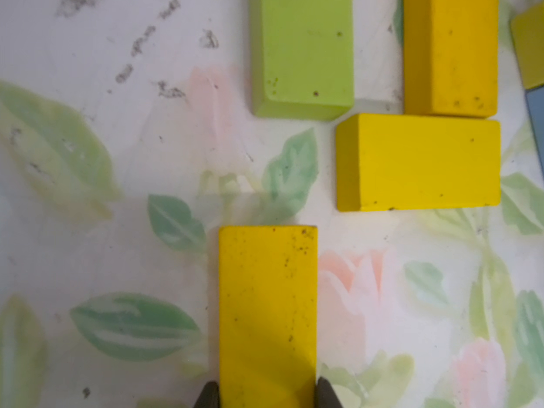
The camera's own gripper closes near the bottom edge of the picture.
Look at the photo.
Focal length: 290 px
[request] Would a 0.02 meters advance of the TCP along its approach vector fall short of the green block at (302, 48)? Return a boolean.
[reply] true
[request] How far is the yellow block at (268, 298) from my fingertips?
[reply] 0.034 meters
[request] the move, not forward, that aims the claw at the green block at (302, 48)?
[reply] 0.010 meters to the right, then 0.095 meters up
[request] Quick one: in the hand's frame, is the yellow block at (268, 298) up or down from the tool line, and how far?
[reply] 0.033 meters up
